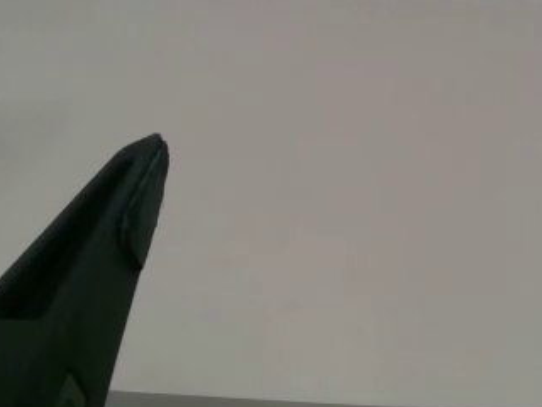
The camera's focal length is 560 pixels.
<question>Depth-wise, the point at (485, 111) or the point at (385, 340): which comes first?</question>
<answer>point at (385, 340)</answer>
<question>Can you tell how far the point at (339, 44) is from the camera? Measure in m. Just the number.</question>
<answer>0.577</answer>
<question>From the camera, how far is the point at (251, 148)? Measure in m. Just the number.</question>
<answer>0.469</answer>
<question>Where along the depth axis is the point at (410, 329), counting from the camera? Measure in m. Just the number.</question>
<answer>0.338</answer>
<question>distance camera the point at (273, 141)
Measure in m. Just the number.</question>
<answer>0.472</answer>
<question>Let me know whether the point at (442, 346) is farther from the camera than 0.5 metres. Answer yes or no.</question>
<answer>No</answer>
